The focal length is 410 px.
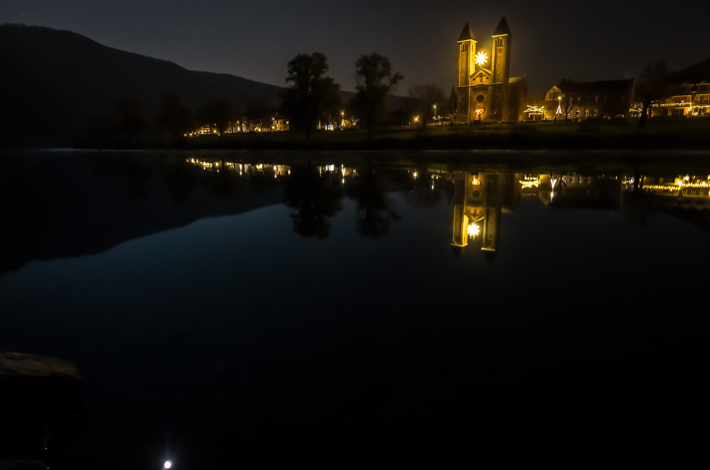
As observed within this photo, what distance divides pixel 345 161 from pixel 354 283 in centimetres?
3234

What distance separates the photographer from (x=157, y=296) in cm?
582

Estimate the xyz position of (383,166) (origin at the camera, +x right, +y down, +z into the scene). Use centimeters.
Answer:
(215, -517, 3077)

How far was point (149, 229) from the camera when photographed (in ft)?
33.8

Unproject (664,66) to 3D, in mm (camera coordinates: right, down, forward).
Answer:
(45169, -24554, 59125)

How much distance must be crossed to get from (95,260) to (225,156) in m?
49.0

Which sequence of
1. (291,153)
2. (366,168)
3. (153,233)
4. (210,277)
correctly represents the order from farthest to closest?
(291,153), (366,168), (153,233), (210,277)

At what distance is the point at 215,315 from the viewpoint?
16.8 feet

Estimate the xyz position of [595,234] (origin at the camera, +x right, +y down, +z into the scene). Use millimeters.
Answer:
(5292, -14, 8922)

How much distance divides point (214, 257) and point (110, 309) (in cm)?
240

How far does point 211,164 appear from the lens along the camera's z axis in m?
38.3

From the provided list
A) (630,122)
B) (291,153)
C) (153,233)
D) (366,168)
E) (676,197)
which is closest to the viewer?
(153,233)

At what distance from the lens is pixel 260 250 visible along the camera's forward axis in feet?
26.5

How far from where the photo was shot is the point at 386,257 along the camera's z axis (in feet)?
24.1

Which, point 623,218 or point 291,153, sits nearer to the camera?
point 623,218

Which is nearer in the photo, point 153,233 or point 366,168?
point 153,233

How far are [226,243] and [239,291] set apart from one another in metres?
3.18

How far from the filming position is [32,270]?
7211 mm

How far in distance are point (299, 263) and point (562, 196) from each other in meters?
11.0

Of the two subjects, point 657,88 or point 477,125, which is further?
point 477,125

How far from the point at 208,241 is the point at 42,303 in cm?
357

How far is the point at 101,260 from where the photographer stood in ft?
25.4

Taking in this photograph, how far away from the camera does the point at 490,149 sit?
46000 millimetres
